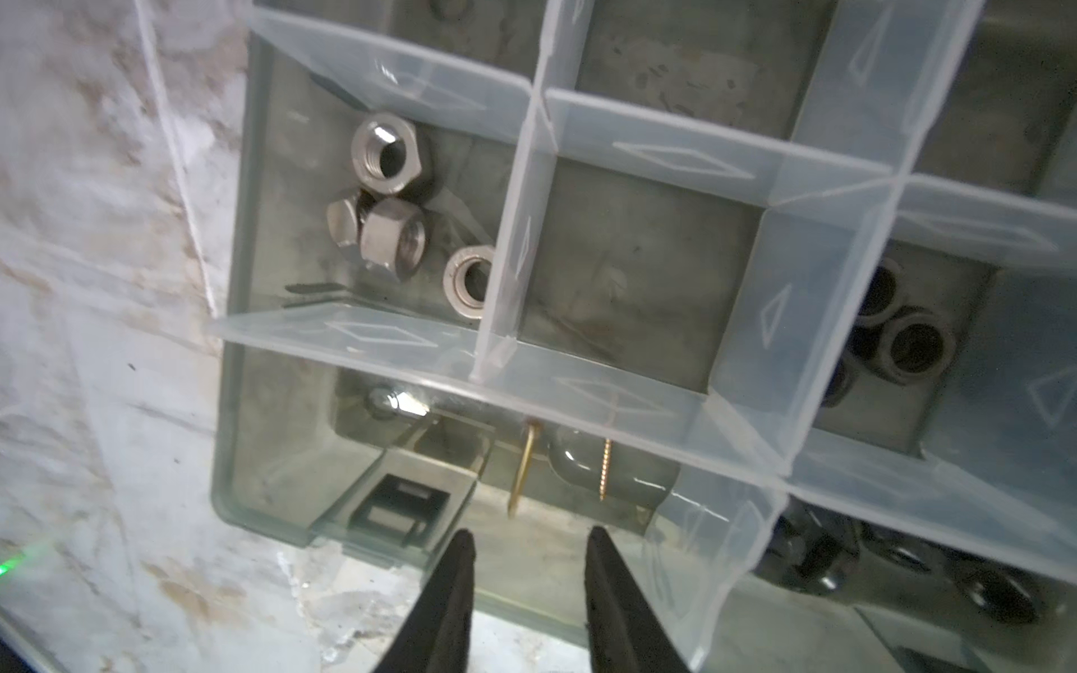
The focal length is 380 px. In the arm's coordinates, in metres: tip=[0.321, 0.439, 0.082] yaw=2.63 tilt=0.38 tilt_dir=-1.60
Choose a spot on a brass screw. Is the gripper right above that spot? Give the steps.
Brass screw: at (521, 470)
Where the gripper would land: (553, 448)
Error right in the picture ≈ -0.014 m
Error up in the picture ≈ -0.010 m
Picture right, in the arm's axes = (cos(yaw), sin(yaw)) = (cos(2.63), sin(2.63)) = (-0.872, 0.490)
Picture up, in the arm's axes = (-sin(yaw), cos(yaw)) = (-0.490, -0.872)
Move = error right · picture right + error up · picture up = -0.014 · (-0.872, 0.490) + (-0.010) · (-0.490, -0.872) = (0.017, 0.002) m
New position = tip + move = (0.321, 0.439) + (0.017, 0.002) = (0.338, 0.441) m
Distance to move = √(0.017² + 0.002²) = 0.017 m
Lined up (within 0.02 m)? 0.017 < 0.02, so yes
